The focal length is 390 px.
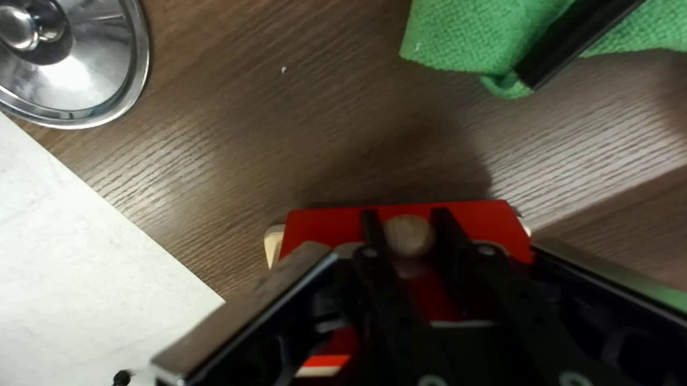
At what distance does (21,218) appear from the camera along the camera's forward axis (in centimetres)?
113.1

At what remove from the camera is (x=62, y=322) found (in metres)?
1.396

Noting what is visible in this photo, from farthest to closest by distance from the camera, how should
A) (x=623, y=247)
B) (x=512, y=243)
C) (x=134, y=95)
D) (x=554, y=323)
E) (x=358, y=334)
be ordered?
(x=623, y=247)
(x=134, y=95)
(x=512, y=243)
(x=358, y=334)
(x=554, y=323)

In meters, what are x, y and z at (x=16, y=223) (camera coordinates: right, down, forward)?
(-0.948, 0.084, 1.142)

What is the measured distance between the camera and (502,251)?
12.4 cm

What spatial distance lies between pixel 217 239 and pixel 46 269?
134.3cm

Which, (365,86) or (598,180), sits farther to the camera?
(598,180)

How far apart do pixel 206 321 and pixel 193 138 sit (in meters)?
0.132

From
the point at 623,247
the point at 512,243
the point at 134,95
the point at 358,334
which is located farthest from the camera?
the point at 623,247

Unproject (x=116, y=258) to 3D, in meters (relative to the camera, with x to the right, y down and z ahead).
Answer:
(-0.700, 0.199, 1.211)

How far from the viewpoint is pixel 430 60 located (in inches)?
6.20

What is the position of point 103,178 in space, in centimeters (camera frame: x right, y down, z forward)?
(-13.4, -0.9, 21.9)

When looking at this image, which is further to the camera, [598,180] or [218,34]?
[598,180]

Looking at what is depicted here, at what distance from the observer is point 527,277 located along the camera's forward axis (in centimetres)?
11.1

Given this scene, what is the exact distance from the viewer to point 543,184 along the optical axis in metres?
0.211

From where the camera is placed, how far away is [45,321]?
139.3 centimetres

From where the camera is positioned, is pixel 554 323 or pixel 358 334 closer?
pixel 554 323

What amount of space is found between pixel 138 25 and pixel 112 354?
169.0 centimetres

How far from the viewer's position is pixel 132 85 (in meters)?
0.186

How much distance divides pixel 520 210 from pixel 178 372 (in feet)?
0.642

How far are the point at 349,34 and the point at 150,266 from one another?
1249mm

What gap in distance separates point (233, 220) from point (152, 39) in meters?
0.103

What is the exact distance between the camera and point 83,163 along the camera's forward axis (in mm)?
214
